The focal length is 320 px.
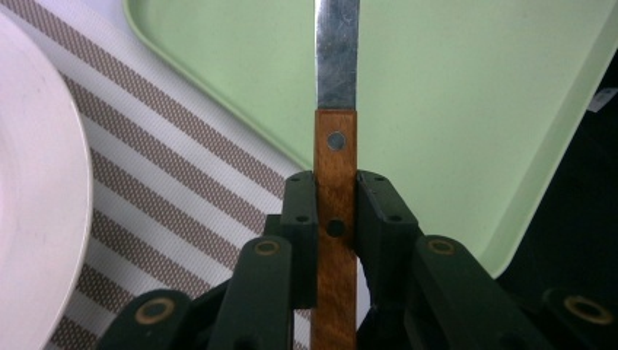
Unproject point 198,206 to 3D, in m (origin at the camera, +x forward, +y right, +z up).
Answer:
(0.174, -0.061, -0.017)

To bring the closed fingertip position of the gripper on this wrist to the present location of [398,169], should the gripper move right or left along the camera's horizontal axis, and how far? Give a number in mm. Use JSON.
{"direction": "right", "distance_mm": 47}

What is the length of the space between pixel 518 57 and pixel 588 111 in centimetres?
9.1

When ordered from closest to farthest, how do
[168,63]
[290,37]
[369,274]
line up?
1. [369,274]
2. [168,63]
3. [290,37]

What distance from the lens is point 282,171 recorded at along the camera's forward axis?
185 millimetres

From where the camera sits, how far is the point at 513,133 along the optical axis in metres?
0.223

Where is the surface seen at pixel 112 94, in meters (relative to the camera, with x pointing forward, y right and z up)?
(0.175, -0.110, 0.045)

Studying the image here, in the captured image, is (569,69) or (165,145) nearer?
(165,145)

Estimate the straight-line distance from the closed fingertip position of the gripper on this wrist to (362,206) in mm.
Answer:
24

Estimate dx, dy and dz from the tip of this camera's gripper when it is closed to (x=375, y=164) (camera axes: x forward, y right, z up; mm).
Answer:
(84, 32, 14)

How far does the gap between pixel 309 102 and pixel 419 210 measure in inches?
3.79

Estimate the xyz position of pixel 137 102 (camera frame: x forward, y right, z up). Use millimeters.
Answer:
(177, -97, 41)

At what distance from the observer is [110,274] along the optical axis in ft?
0.503

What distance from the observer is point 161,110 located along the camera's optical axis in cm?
17.9

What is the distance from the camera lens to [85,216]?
0.434 feet

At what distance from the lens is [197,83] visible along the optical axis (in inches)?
6.97

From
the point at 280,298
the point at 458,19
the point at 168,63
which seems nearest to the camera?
the point at 280,298

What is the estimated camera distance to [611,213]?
9.57 inches

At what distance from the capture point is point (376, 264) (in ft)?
0.243

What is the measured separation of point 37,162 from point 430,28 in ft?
0.801

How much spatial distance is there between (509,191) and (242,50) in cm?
20.0

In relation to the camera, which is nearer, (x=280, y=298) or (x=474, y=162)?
(x=280, y=298)

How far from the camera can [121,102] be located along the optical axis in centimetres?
17.6

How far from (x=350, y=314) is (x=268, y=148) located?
11.3cm

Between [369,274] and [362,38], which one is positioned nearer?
[369,274]

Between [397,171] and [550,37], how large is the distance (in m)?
0.174

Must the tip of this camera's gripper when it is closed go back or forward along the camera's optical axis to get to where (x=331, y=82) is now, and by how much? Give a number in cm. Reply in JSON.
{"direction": "back", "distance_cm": 1.9}
